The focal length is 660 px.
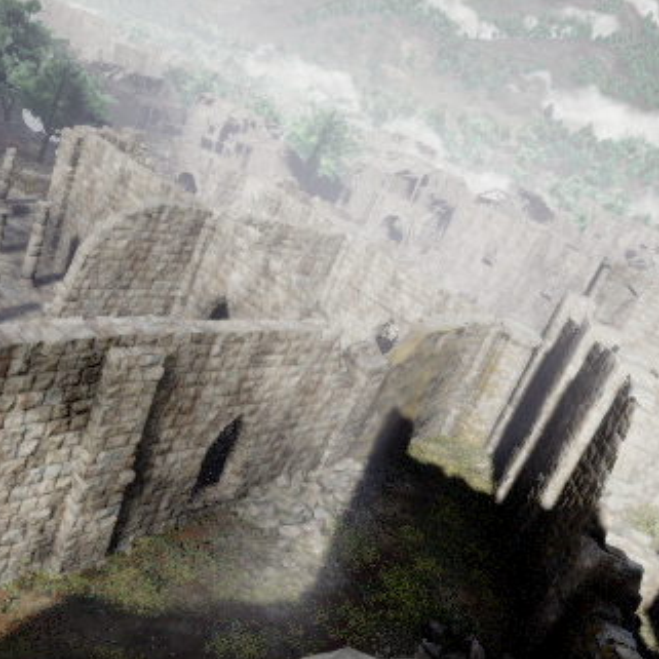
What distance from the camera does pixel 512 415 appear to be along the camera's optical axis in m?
30.8

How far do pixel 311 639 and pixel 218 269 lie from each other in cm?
1552

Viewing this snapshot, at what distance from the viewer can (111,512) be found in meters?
16.7

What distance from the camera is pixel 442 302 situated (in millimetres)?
31845

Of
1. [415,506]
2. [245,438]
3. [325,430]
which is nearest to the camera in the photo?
[245,438]

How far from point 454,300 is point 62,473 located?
20.7 metres

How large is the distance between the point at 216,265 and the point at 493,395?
14122mm

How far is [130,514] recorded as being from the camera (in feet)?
58.3

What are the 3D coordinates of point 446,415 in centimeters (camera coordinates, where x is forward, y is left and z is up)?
(3109, -573, -421)

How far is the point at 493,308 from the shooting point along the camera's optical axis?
6934 cm

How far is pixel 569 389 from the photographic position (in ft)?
81.6

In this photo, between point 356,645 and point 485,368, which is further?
point 485,368

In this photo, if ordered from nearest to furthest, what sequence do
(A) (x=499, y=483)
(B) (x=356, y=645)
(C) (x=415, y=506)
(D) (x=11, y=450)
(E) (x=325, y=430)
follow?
(D) (x=11, y=450) < (B) (x=356, y=645) < (E) (x=325, y=430) < (C) (x=415, y=506) < (A) (x=499, y=483)

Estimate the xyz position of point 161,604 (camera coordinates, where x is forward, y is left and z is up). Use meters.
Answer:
(16.30, 4.08, -6.81)

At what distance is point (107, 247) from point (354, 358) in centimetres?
1011

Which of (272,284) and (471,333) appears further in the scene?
(471,333)

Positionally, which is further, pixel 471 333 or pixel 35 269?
pixel 35 269

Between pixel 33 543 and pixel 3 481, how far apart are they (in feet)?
7.79

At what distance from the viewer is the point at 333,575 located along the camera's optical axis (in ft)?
63.9

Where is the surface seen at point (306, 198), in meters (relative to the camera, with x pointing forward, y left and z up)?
(46.50, 1.38, 9.05)

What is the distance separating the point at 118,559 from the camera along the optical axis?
17627 mm

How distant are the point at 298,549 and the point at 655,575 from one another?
12.8 m

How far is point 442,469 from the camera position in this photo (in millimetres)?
27771
